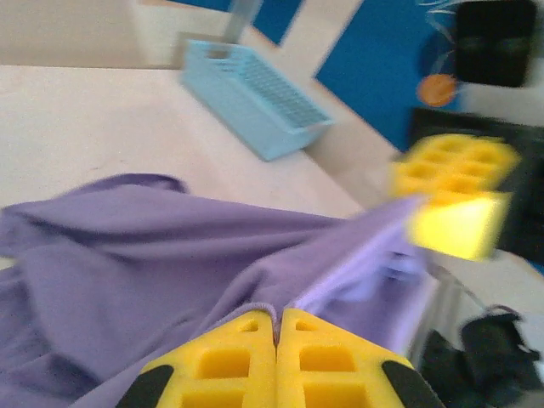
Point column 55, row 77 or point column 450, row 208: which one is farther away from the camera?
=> Point column 55, row 77, by depth.
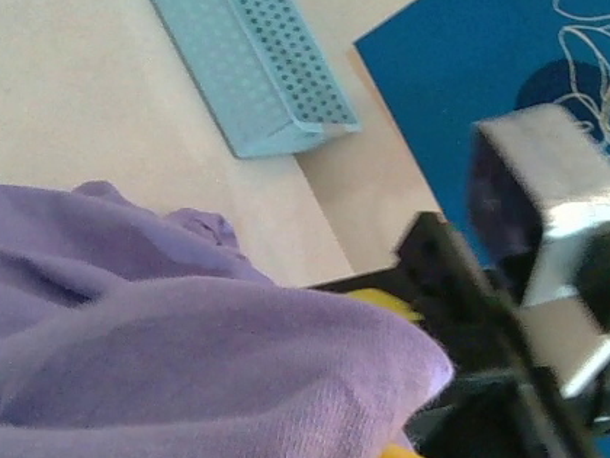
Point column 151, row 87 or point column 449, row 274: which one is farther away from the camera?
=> Point column 151, row 87, by depth.
